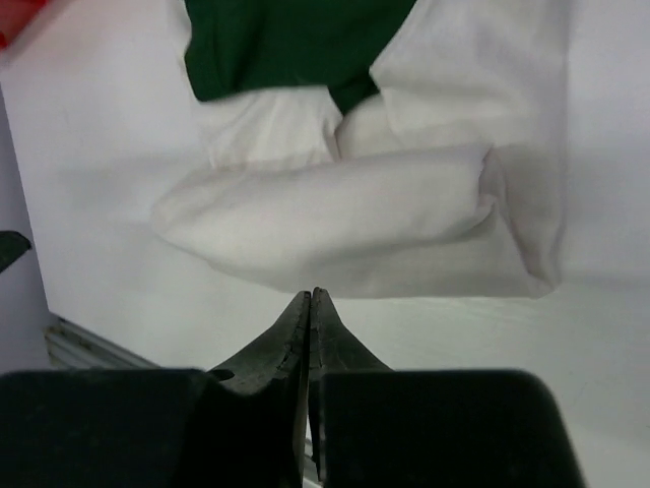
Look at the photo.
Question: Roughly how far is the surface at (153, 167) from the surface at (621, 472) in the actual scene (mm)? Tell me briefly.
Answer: The distance from the surface at (153, 167) to the surface at (621, 472) is 404 mm.

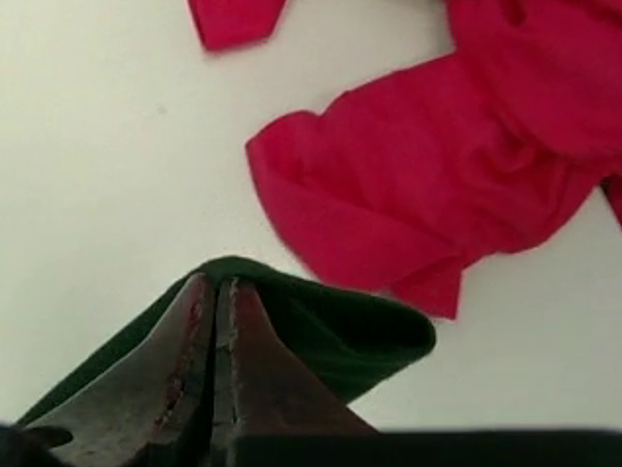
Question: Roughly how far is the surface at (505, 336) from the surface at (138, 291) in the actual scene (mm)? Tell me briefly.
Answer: The distance from the surface at (505, 336) to the surface at (138, 291) is 203 mm.

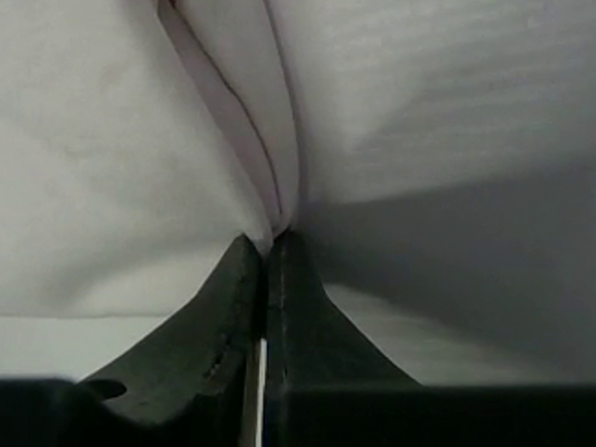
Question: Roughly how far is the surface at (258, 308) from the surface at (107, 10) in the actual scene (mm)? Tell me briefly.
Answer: The distance from the surface at (258, 308) to the surface at (107, 10) is 59 mm.

